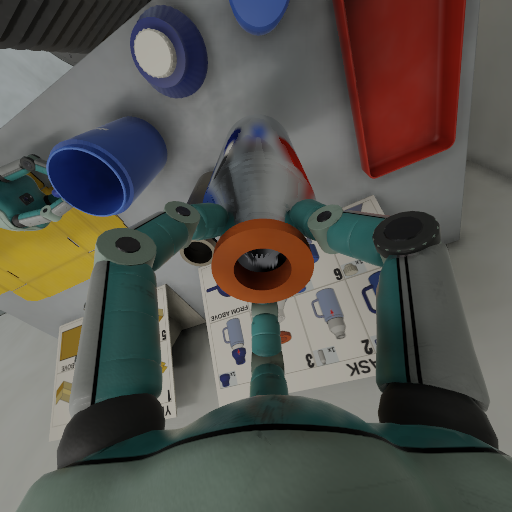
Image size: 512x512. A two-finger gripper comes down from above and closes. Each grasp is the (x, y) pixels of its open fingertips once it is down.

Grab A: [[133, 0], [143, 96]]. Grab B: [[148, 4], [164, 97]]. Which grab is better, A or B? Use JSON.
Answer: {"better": "B", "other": "slips"}

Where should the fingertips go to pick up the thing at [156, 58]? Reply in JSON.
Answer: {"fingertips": [[156, 3], [168, 99]]}

